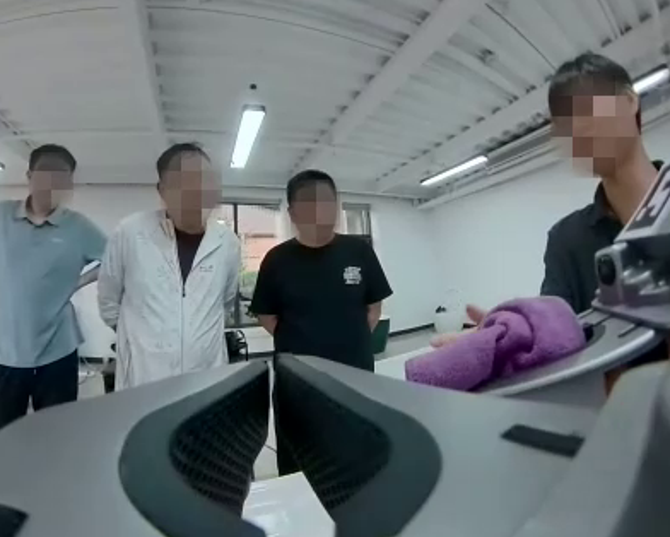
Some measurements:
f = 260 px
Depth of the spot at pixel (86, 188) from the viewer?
95.5 inches
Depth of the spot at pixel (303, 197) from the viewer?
34.6 inches
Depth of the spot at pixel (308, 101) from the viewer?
81.1 inches
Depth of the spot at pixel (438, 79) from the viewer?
76.7 inches
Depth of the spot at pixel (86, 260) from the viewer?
31.6 inches
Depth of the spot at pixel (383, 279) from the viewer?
39.2 inches
